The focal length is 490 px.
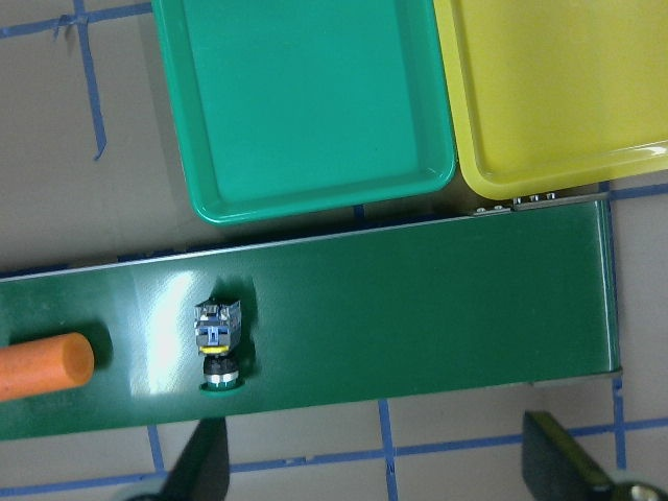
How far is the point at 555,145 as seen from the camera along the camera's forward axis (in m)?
0.460

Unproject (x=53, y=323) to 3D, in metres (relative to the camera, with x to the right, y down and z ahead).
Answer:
(-0.253, 0.065, 0.433)

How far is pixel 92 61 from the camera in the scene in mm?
470

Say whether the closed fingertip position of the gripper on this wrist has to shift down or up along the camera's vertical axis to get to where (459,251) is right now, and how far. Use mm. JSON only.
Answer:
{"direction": "up", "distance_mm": 57}

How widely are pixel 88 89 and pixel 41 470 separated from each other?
409 mm

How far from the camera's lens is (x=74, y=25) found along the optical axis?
46.7 cm

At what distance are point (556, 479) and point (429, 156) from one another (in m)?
0.372

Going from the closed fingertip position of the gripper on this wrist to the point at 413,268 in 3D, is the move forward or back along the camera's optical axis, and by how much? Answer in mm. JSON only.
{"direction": "forward", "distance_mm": 254}

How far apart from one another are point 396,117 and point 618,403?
1.196ft

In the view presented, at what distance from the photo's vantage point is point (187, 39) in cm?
46.0

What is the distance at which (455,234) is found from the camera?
0.408 metres

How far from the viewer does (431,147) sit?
458mm

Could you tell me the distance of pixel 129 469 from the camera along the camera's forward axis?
1.710 feet

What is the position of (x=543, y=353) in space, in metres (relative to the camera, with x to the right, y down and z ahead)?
(0.178, 0.088, 0.417)

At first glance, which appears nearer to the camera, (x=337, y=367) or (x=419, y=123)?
(x=337, y=367)

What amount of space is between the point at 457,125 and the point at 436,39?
7.9 centimetres

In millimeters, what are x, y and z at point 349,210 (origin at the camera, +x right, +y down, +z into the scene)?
(13, -40, 477)

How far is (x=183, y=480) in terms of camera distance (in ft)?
0.367

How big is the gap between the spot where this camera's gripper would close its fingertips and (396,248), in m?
0.262

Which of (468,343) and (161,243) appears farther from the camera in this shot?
(161,243)

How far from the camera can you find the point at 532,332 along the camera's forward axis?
0.416 meters

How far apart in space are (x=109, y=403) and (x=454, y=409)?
1.094 ft

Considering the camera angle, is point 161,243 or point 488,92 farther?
point 161,243

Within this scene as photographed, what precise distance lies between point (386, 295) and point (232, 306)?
0.132 metres

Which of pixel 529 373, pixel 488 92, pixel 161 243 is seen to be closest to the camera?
pixel 529 373

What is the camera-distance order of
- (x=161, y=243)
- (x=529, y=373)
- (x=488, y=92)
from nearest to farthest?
(x=529, y=373), (x=488, y=92), (x=161, y=243)

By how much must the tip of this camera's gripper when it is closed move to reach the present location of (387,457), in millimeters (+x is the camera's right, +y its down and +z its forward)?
(42, 159, 347)
